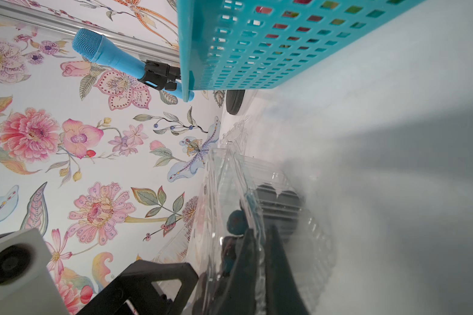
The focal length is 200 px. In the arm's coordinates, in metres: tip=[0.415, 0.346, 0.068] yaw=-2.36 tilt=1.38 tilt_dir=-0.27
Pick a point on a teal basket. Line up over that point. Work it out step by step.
Teal basket: at (269, 11)
Going straight down, the gripper lands at: (351, 248)
Gap right in the picture ≈ 0.053 m (measured parallel to the ground, though from here the point appears left of the landing spot)
Gap up in the picture ≈ 0.086 m
Picture right, in the arm's axes = (cos(yaw), sin(yaw)) = (cos(-2.36), sin(-2.36)) = (-0.710, -0.704)
Picture up, in the arm's axes = (-sin(yaw), cos(yaw)) = (0.704, -0.710)
Move = gap right * picture right + gap up * picture up = 0.053 * (-0.710, -0.704) + 0.086 * (0.704, -0.710) = (0.023, -0.098) m
Goal = tip + move = (0.415, 0.346) + (0.023, -0.098) = (0.438, 0.248) m
Distance to move = sqrt(0.023^2 + (-0.098)^2) = 0.101 m
Lined up before the move (within 0.02 m)? 0.101 >= 0.02, so no
